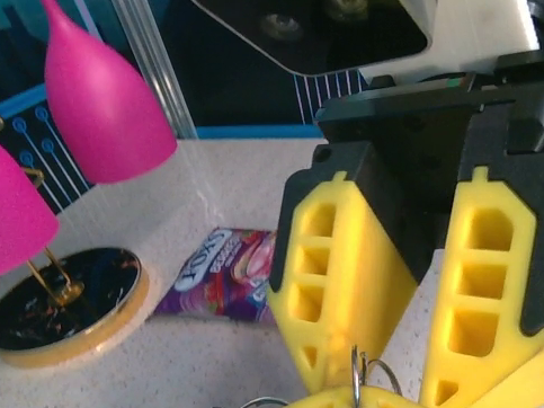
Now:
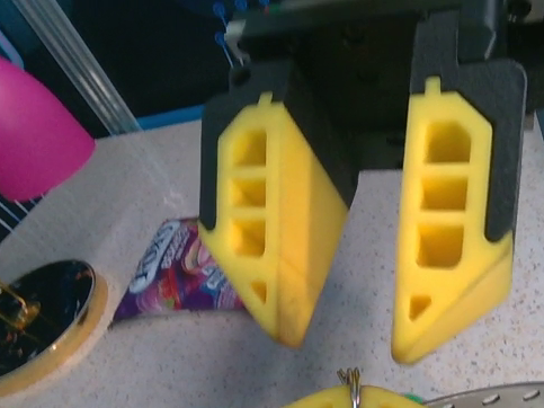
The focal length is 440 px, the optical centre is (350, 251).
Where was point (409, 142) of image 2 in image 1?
moved
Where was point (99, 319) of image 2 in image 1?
[137, 310]
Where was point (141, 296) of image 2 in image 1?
[185, 296]
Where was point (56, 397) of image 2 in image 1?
[85, 378]
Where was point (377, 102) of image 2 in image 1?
moved
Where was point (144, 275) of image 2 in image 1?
[192, 276]
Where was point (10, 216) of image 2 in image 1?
[63, 196]
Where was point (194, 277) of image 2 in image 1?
[241, 287]
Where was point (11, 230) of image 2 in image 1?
[62, 209]
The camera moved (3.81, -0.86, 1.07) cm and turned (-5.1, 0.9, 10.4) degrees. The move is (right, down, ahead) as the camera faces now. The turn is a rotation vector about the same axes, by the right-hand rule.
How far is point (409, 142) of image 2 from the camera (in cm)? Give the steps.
In image 1: it moved, so can't triangulate
Depth by eye ≈ 10.1 cm
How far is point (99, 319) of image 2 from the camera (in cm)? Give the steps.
In image 1: (137, 310)
Lens distortion: small
Corrected for the turn = (137, 310) rotated by (5.1, -0.9, -10.4) degrees = (142, 309)
Disparity in x = 142 − 99 = 43 px
Pixels from centre = 142 − 350 = -208 px
Depth = (focal length × move right − pixels from centre × move ahead) / disparity = (440 × 3.81 − (-208) × 1.07) / 43 = (1676.4 − (-222.56)) / 43 = 1898.96 / 43 = 44.2 cm
